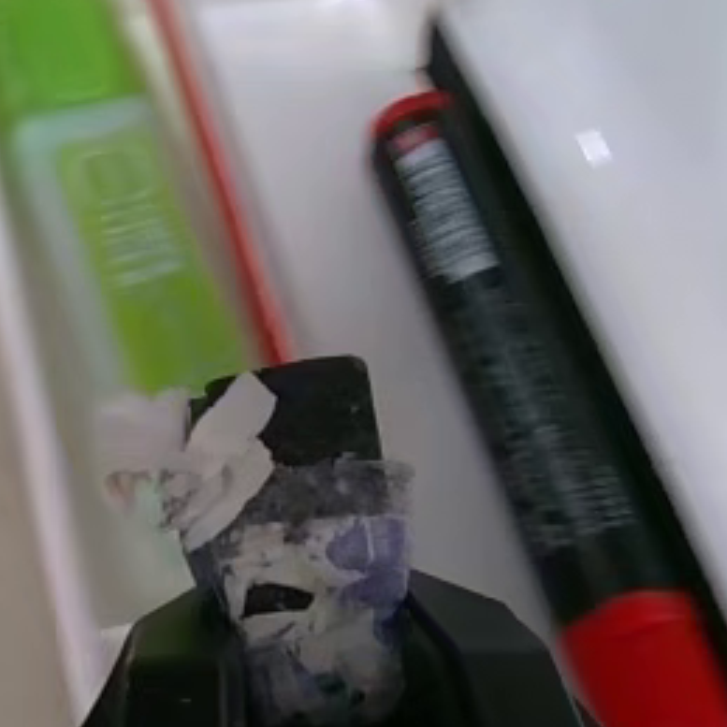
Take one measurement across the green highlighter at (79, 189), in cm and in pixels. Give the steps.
Physical size ≈ 2.5 cm
Opposite edges: (29, 211), (167, 154)
Apparent size = sqrt((167 - 29)^2 + (211 - 154)^2) = 149 px
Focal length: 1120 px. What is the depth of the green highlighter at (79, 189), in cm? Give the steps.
Distance = focal length * physical size / apparent size = 1120 * 2.5 / 149 = 18.8 cm
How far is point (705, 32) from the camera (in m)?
0.163
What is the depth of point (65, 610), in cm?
16.1
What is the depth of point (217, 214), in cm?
18.5
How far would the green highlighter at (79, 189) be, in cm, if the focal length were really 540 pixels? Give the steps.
Distance = focal length * physical size / apparent size = 540 * 2.5 / 149 = 9.1 cm
